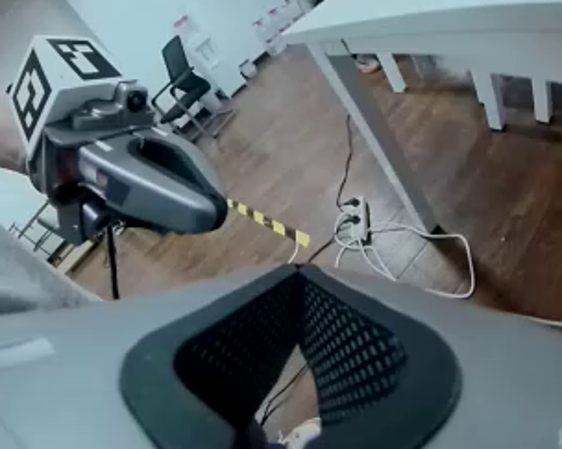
> Does the gap between the lens and the spot at (73, 185) exceed 0.4 metres?
No
> Does the gap between the lens and the spot at (294, 198) exceed 3 metres?
No
> Does the gap between the lens and the spot at (313, 37) exceed 0.19 metres?
Yes
> Does the gap between the lens and the spot at (139, 239) exceed 3 metres?
No
> Does the gap between the lens and the spot at (211, 12) exceed 1 metre?
Yes
> Does the gap between the lens and the spot at (450, 152) exceed 0.6 metres?
Yes
> I want to know how far the spot at (309, 97) is from the camera. Tell me briefly.
It's roughly 1.90 metres from the lens.
